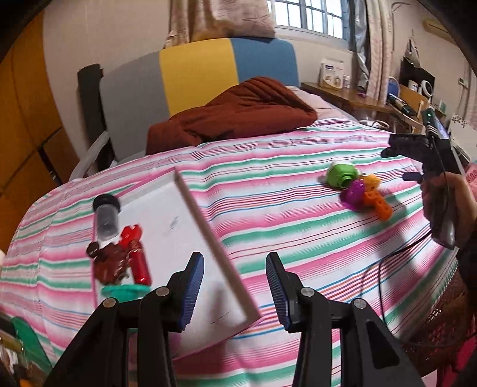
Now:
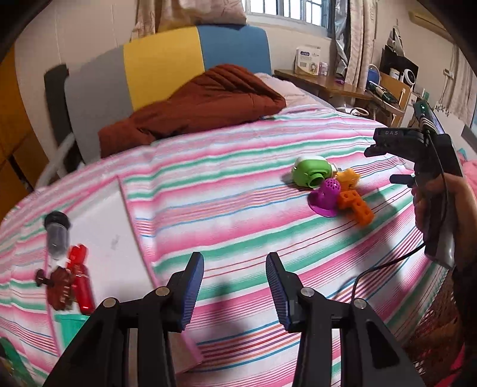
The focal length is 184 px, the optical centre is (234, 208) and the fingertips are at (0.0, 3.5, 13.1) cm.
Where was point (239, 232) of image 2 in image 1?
[288, 219]
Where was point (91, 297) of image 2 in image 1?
[148, 269]
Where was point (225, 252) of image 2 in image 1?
[278, 233]
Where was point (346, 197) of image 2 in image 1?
[370, 196]
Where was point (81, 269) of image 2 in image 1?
[138, 245]
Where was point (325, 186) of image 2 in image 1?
[353, 185]
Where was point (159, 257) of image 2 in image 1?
[220, 236]
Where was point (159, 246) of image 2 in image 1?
[218, 227]
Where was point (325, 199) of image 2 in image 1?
[353, 196]
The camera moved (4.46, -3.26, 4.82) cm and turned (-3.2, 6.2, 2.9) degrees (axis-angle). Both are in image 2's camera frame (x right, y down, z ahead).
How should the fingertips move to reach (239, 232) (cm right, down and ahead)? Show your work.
Same point in image 1: (288, 219)
Lens distortion: small
Without the rotation = (288, 219) rotated by (3.2, -6.2, -2.9) degrees = (267, 206)
Parallax in x = 267 - 239 = 28 px
Pixels from centre = 267 - 234 = 33 px
Depth = (focal length · move right - pixels from centre · move ahead) / parallax = (184 · 4.46 - 33 · 4.82) / 28 = (820.64 - 159.06) / 28 = 661.58 / 28 = 23.6 cm
Right of the camera = (x - centre x) · depth / focal length = (239 - 234) · 23.6 / 184 = 0.6 cm
Down from the camera = (y - centre y) · depth / focal length = (232 - 208) · 23.6 / 184 = 3.1 cm
From the fingertips = (right, down, depth) - fingertips = (0.6, 3.1, 23.6) - (0.0, 3.5, 13.1) = (0.6, -0.4, 10.5) cm
Between the fingers? no
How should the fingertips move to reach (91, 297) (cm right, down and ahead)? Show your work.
Same point in image 1: (148, 269)
Lens distortion: too large to triangulate
Estimated depth ≈ 15.5 cm
Right of the camera ≈ -17.7 cm
Down from the camera ≈ 11.0 cm
From the fingertips = (right, down, depth) - fingertips = (-17.7, 11.0, 15.5) - (0.0, 3.5, 13.1) = (-17.7, 7.5, 2.4) cm
Between the fingers? no
